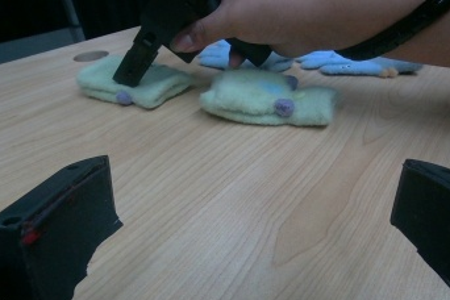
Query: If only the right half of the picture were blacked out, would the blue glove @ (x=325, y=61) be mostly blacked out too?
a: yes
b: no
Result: a
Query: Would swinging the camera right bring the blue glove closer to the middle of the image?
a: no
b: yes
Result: b
